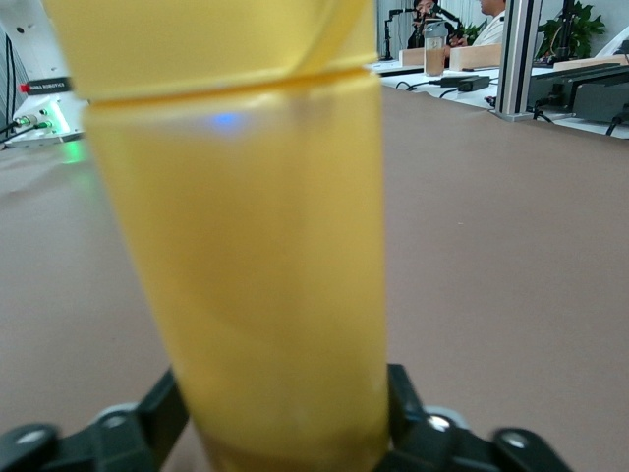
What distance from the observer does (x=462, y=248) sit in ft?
0.939

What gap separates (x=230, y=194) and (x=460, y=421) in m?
0.093

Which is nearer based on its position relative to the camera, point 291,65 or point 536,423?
point 291,65

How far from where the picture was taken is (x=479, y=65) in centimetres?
164.9

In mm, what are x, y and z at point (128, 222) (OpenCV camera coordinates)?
(-42, -3, 84)

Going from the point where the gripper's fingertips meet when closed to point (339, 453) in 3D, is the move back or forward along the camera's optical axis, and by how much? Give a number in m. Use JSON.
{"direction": "back", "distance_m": 0.049}

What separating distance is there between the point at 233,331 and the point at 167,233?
0.028 metres

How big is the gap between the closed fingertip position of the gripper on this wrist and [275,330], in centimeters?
8.2

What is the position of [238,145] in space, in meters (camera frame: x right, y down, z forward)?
(-0.015, -0.017, 0.071)

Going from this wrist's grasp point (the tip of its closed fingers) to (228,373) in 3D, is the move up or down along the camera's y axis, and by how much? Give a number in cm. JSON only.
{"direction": "up", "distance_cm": 2.5}

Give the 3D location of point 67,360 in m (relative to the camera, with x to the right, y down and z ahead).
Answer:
(-0.146, 0.072, 0.221)

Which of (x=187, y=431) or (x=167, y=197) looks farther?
(x=187, y=431)

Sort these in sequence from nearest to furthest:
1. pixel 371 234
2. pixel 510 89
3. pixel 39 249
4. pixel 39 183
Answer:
pixel 371 234 → pixel 39 249 → pixel 39 183 → pixel 510 89

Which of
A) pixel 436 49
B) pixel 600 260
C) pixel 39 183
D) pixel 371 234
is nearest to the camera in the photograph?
pixel 371 234

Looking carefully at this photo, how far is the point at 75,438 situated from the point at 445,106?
89.4 centimetres

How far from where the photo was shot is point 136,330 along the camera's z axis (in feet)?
0.782

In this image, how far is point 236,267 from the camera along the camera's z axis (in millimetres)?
83

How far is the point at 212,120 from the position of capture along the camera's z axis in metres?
0.069

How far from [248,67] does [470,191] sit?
1.179ft

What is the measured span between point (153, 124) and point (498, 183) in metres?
0.396

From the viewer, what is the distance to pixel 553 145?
1.648 feet

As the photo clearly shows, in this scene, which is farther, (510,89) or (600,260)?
(510,89)

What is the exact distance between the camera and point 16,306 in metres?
0.281

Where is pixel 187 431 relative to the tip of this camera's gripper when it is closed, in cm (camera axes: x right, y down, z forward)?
(-4.8, 2.7, 0.6)

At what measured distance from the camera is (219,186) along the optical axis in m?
0.074

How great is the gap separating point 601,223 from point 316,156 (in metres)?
0.316

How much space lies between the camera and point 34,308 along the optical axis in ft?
0.903
